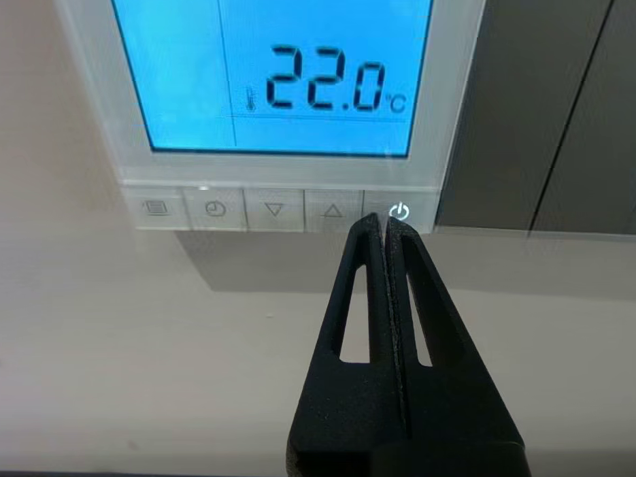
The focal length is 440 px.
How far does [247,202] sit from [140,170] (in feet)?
0.09

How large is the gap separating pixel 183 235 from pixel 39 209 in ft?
0.14

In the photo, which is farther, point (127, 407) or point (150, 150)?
point (127, 407)

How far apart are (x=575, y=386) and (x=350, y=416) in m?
0.19

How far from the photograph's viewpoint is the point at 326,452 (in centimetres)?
6.6

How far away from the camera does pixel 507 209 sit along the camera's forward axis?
0.12 meters

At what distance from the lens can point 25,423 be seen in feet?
0.76

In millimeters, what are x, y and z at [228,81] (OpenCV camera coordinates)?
(-20, -34, 99)

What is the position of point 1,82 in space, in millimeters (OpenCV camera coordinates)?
(-79, -39, 115)

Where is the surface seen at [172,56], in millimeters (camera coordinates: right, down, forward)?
(-30, -38, 95)

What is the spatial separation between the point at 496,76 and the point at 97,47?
85mm

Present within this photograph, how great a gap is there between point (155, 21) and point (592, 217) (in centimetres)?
12.0

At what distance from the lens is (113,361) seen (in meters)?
0.20

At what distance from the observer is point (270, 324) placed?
0.583ft

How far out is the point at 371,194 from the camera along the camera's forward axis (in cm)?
11.6

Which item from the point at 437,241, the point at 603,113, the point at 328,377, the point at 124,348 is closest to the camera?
the point at 328,377

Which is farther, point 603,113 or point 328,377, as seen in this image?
point 603,113

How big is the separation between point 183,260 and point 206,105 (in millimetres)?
68

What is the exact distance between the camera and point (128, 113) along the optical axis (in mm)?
104

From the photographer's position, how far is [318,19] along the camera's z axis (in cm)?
9.0

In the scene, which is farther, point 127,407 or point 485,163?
point 127,407

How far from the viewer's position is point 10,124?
0.402 feet

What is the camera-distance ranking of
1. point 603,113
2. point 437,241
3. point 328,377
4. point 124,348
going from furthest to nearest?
point 124,348 → point 437,241 → point 603,113 → point 328,377
